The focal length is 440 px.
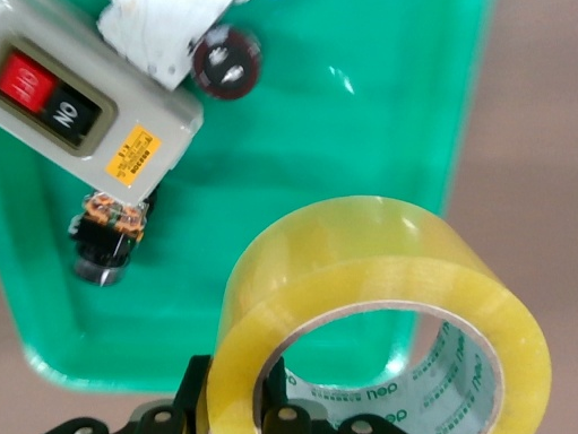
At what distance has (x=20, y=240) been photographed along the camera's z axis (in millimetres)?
256

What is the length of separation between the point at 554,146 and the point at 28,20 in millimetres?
281

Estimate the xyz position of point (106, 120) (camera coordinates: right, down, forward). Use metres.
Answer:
(-0.083, -0.044, 0.194)

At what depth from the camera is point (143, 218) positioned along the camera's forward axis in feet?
0.81

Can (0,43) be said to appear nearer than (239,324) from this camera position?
No

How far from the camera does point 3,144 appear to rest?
0.23 m

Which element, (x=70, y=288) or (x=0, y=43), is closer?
(x=0, y=43)

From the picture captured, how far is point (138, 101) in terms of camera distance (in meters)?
0.19

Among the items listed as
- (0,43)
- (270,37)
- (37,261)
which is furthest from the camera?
(37,261)

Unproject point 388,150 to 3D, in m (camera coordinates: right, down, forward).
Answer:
(0.058, -0.039, 0.259)

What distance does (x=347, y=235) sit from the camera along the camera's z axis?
0.13 m

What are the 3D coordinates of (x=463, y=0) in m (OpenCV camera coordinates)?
(0.078, -0.098, 0.200)

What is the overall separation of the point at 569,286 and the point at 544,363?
0.700 ft

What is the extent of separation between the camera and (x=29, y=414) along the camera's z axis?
370 mm

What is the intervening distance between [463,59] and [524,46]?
49mm

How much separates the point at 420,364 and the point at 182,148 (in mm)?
144

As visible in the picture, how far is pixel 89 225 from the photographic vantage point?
24.5 cm

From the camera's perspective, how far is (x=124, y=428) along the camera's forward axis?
0.12m

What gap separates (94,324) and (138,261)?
0.07m

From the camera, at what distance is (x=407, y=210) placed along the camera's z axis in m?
0.15

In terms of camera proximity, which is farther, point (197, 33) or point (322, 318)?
point (197, 33)

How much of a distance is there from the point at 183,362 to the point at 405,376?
189 millimetres

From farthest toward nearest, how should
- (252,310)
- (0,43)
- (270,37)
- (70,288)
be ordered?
(70,288) → (270,37) → (0,43) → (252,310)
